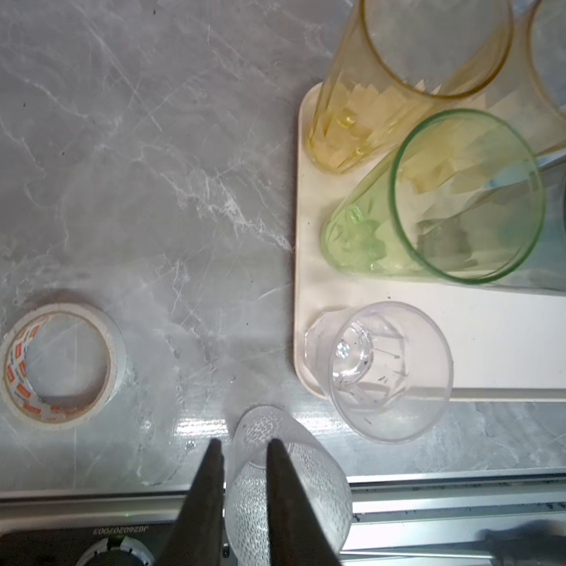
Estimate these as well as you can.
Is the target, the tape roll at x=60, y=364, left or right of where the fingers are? Left
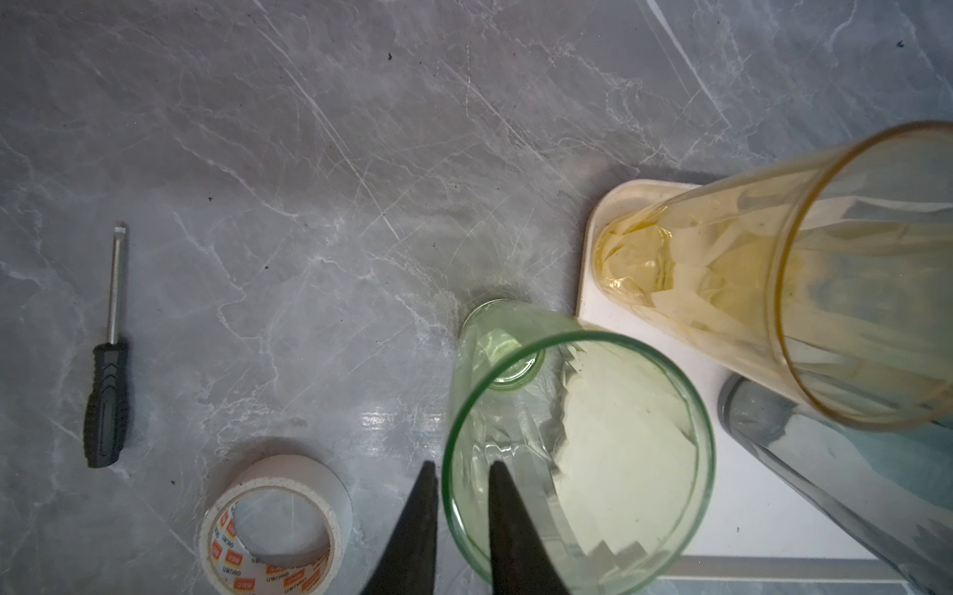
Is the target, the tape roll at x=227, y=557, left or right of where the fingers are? Left
